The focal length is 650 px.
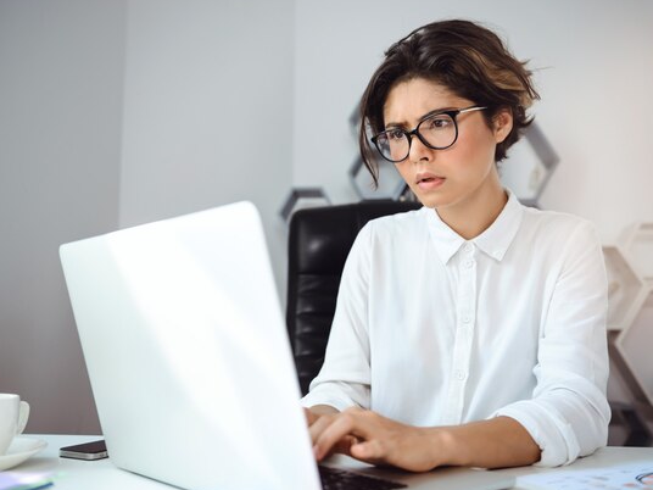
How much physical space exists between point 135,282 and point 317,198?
1.85 m

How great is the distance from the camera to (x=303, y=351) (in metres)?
1.69

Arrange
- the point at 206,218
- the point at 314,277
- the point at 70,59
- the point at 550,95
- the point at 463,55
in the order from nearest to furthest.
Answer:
the point at 206,218
the point at 463,55
the point at 314,277
the point at 70,59
the point at 550,95

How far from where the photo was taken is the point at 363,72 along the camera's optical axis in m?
2.53

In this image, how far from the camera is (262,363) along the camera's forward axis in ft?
1.59

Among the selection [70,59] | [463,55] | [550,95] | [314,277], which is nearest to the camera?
[463,55]

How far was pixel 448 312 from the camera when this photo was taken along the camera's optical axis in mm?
1222

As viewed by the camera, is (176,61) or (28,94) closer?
(28,94)

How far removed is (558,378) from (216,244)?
678 mm

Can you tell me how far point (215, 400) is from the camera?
1.84 ft

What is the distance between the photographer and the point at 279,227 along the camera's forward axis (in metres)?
2.51

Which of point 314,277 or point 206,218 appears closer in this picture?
point 206,218

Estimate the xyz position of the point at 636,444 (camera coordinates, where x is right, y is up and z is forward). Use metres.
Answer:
(1.05, -0.68, 2.21)

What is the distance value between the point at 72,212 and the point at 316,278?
889 millimetres

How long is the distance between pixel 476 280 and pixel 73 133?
1.47 meters

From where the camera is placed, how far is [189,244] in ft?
1.80

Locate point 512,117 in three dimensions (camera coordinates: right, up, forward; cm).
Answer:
(36, 25, 125)

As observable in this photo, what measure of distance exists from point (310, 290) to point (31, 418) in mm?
930

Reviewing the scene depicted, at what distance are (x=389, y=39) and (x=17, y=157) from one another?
1.43 metres

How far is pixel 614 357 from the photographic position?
2.29 meters

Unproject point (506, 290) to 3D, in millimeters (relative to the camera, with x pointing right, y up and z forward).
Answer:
(331, -84, 1197)

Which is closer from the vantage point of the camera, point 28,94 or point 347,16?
point 28,94

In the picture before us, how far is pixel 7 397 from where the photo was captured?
76 centimetres
